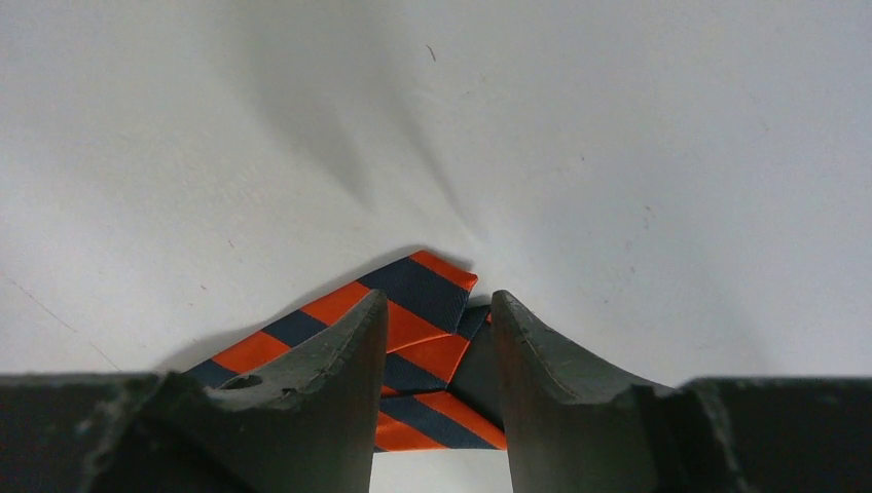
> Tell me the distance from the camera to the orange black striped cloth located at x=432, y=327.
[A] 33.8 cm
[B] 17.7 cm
B
